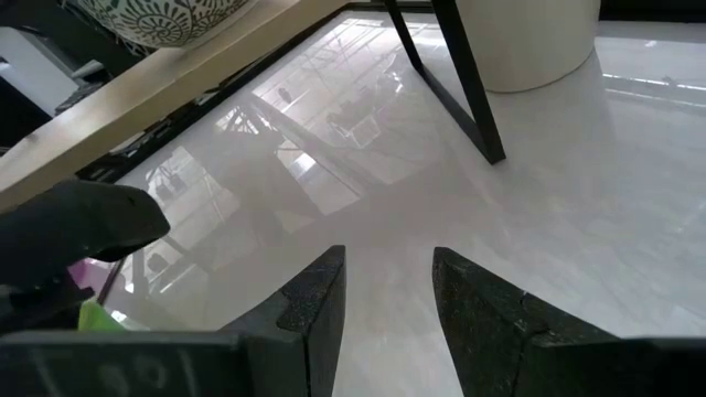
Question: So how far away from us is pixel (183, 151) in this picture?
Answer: Roughly 614 mm

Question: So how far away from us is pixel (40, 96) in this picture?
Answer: Roughly 1837 mm

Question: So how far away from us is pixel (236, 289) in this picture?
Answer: Roughly 302 mm

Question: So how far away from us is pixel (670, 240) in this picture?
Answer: Roughly 174 mm

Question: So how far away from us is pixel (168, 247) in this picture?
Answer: Roughly 409 mm

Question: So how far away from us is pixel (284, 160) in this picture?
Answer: Roughly 420 mm

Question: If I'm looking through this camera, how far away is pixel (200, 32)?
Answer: Roughly 226 mm

